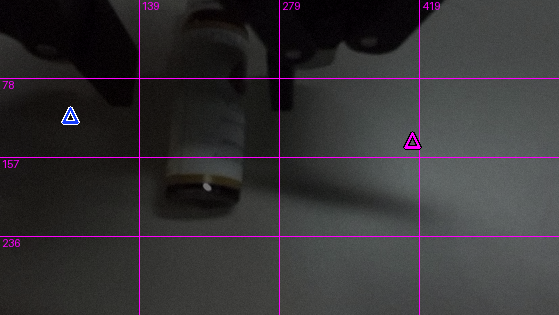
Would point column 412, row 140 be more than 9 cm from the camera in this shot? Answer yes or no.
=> yes
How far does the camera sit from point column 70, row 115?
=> ~18.4 cm
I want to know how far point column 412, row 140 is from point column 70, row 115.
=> ~12.4 cm
